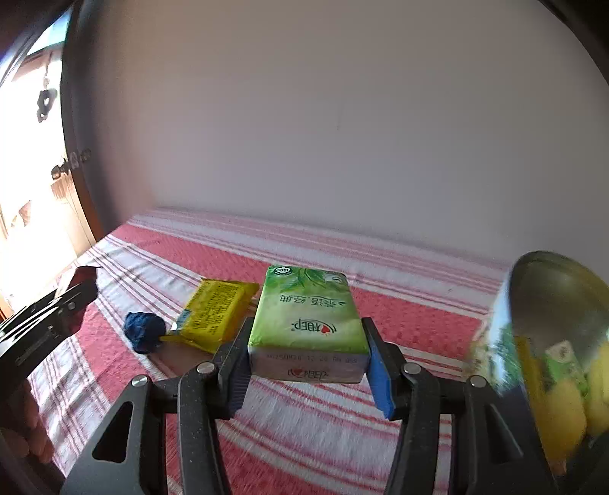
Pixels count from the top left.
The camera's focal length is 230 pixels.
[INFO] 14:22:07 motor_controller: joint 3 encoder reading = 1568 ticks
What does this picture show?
It shows a gripper's jaws around a green and white pack on a striped tablecloth, with a few other items around it.
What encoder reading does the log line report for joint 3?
1568 ticks
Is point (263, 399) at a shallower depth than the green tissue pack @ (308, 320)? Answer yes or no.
No
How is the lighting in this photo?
Dim indoors, overexposed at the left
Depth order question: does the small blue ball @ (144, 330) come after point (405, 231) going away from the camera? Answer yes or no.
No
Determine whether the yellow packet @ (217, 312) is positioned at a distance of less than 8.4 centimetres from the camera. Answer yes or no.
No
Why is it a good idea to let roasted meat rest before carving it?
Resting helps the meat keep its juices, so it stays moist when cut.
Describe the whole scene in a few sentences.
A black gripper is at a table covered with a red and white striped cloth, with a green and white pack between its jaws. A yellow packet and a dark blue ball-like item lie nearby, and an open container with yellow items inside stands on the right. Behind the table is a plain pale wall, with a bright opening on the left.
